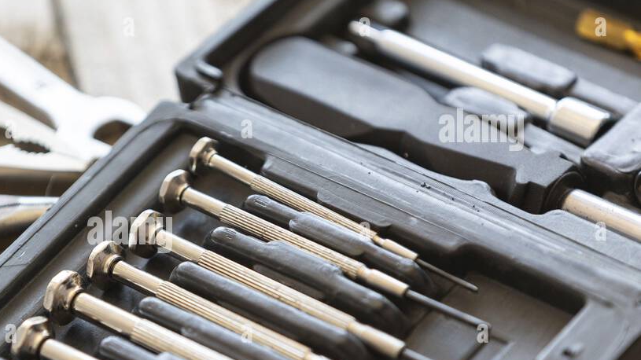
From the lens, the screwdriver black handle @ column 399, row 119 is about 51.0 cm away.
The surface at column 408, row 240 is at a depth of 48.0 cm.
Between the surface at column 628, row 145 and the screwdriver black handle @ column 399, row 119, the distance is 5.1 cm.
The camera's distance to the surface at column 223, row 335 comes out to 46.5 cm.
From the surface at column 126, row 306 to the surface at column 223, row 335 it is 2.8 cm.
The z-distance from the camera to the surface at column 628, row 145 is 49.7 cm.
